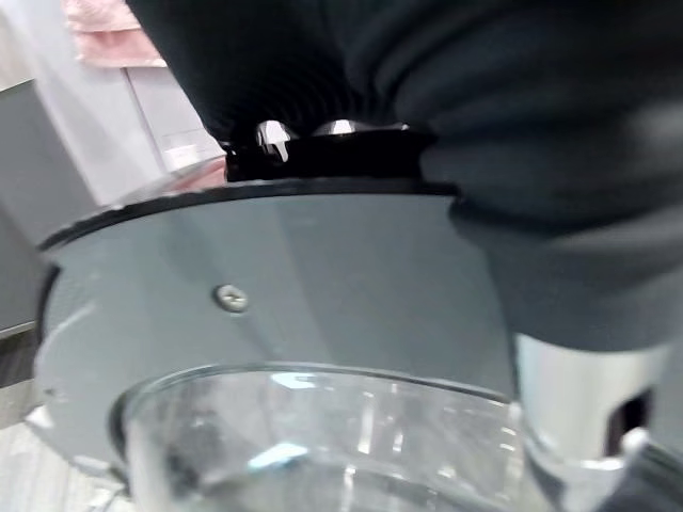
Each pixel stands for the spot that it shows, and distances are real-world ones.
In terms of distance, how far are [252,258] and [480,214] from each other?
6.2cm

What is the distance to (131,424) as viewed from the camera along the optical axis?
14.4 cm

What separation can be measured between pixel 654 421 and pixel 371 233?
0.08 meters

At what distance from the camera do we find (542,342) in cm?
7.2

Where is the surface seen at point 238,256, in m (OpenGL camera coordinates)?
(-0.032, 0.006, -0.095)

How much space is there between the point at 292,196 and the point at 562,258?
5.5 centimetres

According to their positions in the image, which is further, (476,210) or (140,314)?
(140,314)

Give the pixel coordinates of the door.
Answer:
(278, 353)

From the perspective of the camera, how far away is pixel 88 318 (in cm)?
11.9

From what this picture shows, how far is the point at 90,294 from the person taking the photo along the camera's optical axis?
0.11 metres

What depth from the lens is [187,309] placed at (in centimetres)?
10.8

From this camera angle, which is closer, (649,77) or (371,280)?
(649,77)

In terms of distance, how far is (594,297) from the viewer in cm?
6.1

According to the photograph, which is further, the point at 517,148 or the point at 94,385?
the point at 94,385

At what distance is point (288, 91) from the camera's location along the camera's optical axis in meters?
0.07

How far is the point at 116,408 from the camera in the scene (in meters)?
0.14

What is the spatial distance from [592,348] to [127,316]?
0.441ft

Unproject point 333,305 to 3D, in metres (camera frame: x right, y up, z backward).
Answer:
(-0.004, -0.009, -0.096)
